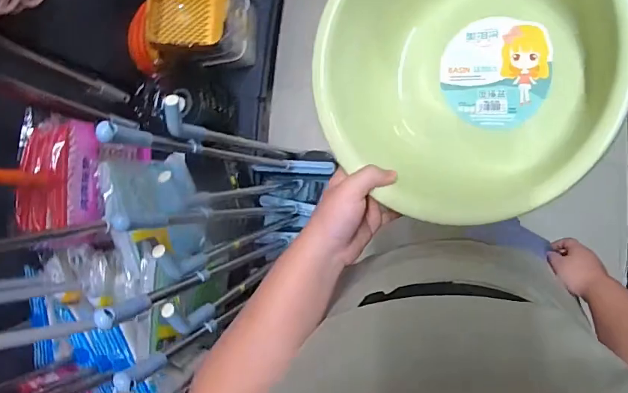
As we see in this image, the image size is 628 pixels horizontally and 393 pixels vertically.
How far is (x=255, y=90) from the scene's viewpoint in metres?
1.485

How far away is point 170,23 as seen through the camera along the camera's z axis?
4.204 ft

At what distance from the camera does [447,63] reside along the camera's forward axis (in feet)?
1.755

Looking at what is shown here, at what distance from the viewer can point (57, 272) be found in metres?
0.962

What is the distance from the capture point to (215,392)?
417mm

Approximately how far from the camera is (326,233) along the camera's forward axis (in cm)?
45.1

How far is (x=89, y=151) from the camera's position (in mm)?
885

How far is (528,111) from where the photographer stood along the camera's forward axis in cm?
46.9

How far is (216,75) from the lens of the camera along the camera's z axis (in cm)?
133.5
